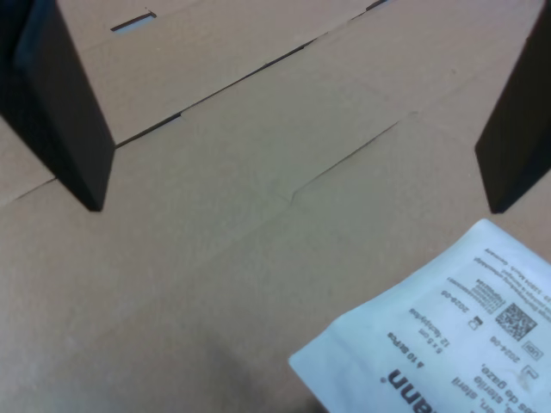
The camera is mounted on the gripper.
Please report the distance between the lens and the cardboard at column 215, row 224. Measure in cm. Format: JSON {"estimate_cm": 19.4}
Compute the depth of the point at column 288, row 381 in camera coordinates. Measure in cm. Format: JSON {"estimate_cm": 15.6}
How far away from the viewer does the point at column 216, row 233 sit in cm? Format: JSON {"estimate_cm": 19.2}
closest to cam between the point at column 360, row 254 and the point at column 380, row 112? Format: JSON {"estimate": "point at column 360, row 254"}
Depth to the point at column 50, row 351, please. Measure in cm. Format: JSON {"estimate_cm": 16.2}
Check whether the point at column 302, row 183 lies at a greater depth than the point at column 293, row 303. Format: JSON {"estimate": true}
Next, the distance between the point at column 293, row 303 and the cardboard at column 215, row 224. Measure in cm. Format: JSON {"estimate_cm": 4.3}
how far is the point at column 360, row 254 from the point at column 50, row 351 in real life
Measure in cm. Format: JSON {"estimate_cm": 10.4}
